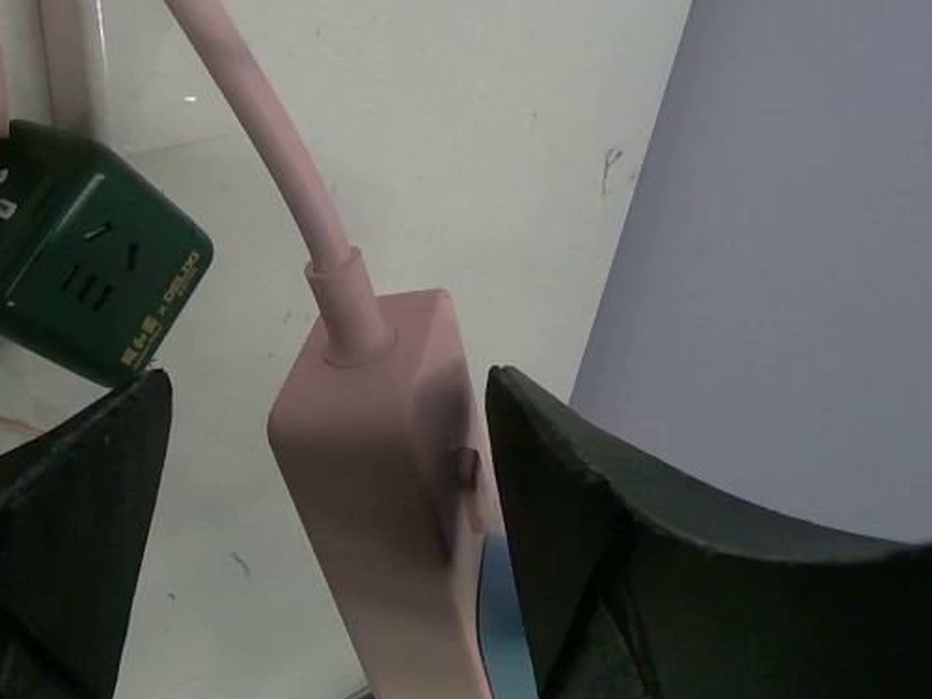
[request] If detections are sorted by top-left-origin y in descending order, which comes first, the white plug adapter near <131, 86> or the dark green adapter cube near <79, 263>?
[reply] The dark green adapter cube.
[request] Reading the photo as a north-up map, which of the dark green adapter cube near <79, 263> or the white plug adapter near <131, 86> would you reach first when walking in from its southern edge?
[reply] The dark green adapter cube.
